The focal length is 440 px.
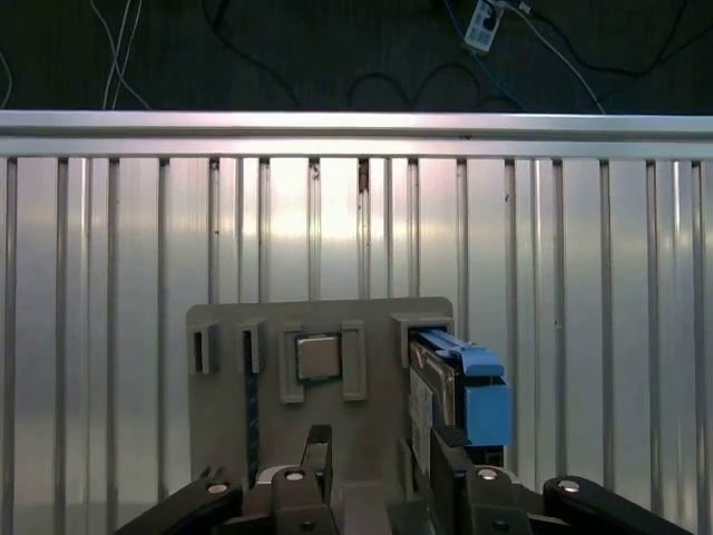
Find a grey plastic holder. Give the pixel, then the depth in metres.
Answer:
[379,357], 0.344 metres

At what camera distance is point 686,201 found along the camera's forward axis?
14.37 inches

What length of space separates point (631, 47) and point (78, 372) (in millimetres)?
1516

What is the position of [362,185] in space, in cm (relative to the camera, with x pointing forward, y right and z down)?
(36.1, 0.6, -7.2)

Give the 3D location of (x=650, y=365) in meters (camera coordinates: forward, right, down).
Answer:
(0.361, 0.244, 0.075)

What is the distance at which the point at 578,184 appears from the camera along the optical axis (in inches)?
14.29

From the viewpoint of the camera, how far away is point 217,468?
0.336 meters

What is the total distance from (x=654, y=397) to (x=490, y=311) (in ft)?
0.510

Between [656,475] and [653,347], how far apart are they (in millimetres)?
105

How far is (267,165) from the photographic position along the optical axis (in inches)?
14.29

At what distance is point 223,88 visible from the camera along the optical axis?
1202 millimetres

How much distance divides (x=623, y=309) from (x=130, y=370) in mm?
402

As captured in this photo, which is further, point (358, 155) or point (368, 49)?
point (368, 49)

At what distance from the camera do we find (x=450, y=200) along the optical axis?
358 millimetres

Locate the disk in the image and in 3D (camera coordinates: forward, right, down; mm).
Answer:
[457,385], at (198, 46, 50)

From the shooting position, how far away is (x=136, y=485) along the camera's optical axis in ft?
1.129

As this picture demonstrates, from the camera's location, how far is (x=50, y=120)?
348 mm

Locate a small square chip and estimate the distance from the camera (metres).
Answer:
(318,357), 0.334 metres

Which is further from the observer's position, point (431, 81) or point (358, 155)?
point (431, 81)

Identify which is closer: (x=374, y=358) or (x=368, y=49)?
(x=374, y=358)
